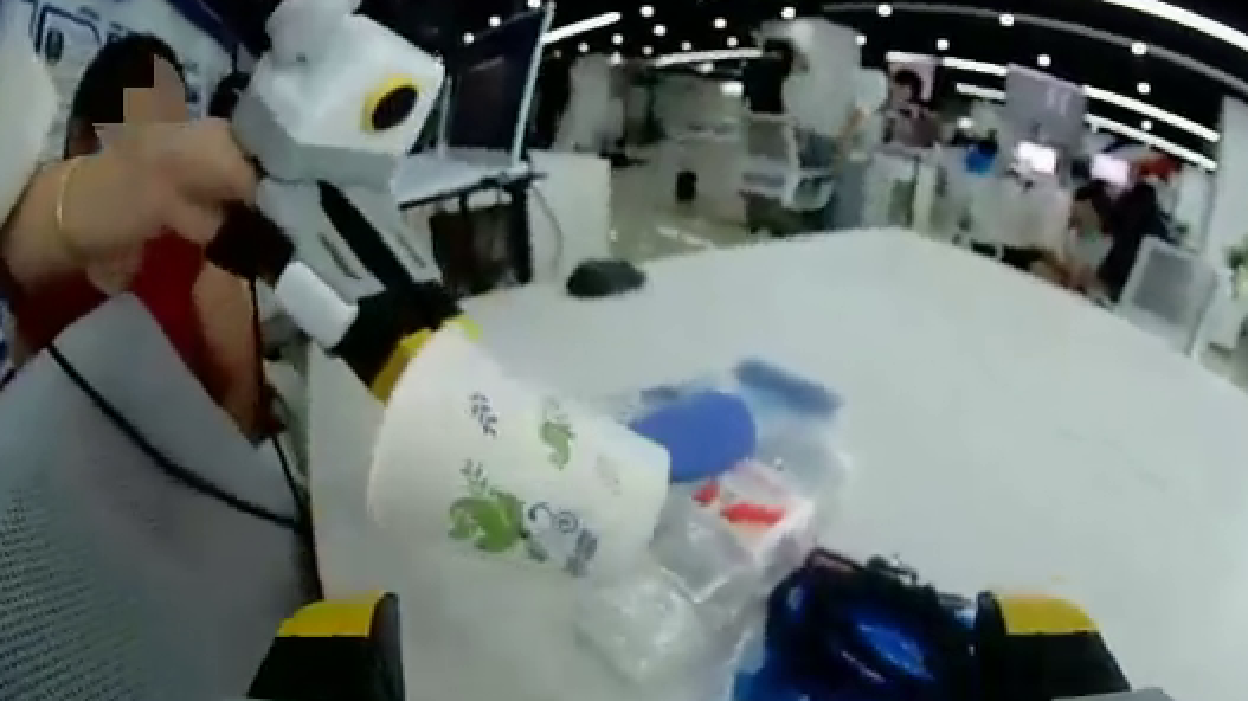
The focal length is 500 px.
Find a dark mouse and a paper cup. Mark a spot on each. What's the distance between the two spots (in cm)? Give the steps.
Dark mouse: pixel (595, 278), depth ≈ 58.0 cm
Paper cup: pixel (496, 467), depth ≈ 12.6 cm
Offset across the image ≈ 15.5 cm
Depth offset = 58.0 - 12.6 = 45.4 cm
Total distance = sqrt(offset across the image^2 + depth offset^2) = sqrt(15.5^2 + 45.4^2) = 48.0 cm
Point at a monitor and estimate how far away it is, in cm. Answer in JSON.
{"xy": [496, 69], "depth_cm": 62.9}
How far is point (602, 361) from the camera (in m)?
0.447
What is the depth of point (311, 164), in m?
0.138
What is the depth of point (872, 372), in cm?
45.0
